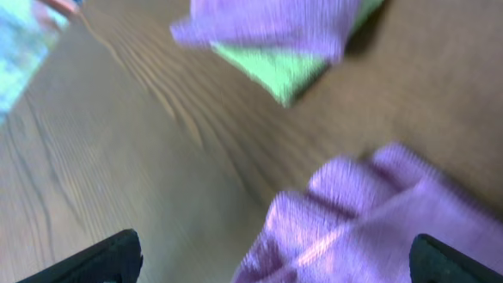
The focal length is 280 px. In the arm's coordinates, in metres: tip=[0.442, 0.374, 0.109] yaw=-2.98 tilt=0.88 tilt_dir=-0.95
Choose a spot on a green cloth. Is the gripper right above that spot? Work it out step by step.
Green cloth: pixel (285, 71)
Going straight down, the gripper lands at: (332, 252)
Error right in the image ~ -0.036 m
Error up in the image ~ 0.140 m
Image right, in the arm's axes = (cos(yaw), sin(yaw)) = (cos(-2.98), sin(-2.98)) = (-0.987, -0.161)
Image up, in the arm's axes = (-sin(yaw), cos(yaw)) = (0.161, -0.987)
Move = error right * image right + error up * image up = -0.036 * (-0.987, -0.161) + 0.140 * (0.161, -0.987) = (0.058, -0.132) m
New position = tip + move = (0.442, 0.374) + (0.058, -0.132) = (0.500, 0.242) m
Distance to move = sqrt(0.058**2 + (-0.132)**2) = 0.144 m
Lined up (within 0.02 m)? 0.144 >= 0.02, so no
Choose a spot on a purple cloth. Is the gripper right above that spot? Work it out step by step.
Purple cloth: pixel (303, 25)
Going straight down, the gripper lands at: (332, 252)
Error right in the image ~ -0.007 m
Error up in the image ~ 0.148 m
Image right, in the arm's axes = (cos(yaw), sin(yaw)) = (cos(-2.98), sin(-2.98)) = (-0.987, -0.161)
Image up, in the arm's axes = (-sin(yaw), cos(yaw)) = (0.161, -0.987)
Move = error right * image right + error up * image up = -0.007 * (-0.987, -0.161) + 0.148 * (0.161, -0.987) = (0.031, -0.145) m
New position = tip + move = (0.442, 0.374) + (0.031, -0.145) = (0.473, 0.229) m
Distance to move = sqrt(0.031**2 + (-0.145)**2) = 0.148 m
Lined up (within 0.02 m)? 0.148 >= 0.02, so no
